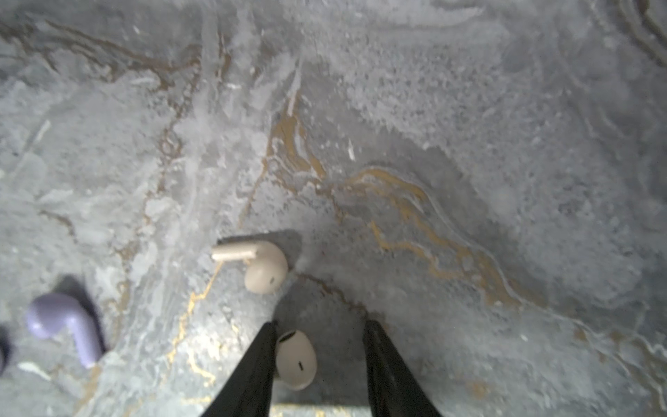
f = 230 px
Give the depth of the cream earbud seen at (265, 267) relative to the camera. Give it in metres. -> It's roughly 0.086 metres from the lens.
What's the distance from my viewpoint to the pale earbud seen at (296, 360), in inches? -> Estimated at 3.4 inches.
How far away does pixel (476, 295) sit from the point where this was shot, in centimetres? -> Depth: 9.7 centimetres.
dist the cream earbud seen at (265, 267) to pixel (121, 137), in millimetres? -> The distance is about 80 millimetres.
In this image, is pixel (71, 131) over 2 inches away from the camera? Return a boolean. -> true
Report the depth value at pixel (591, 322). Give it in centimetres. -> About 9.7 centimetres.
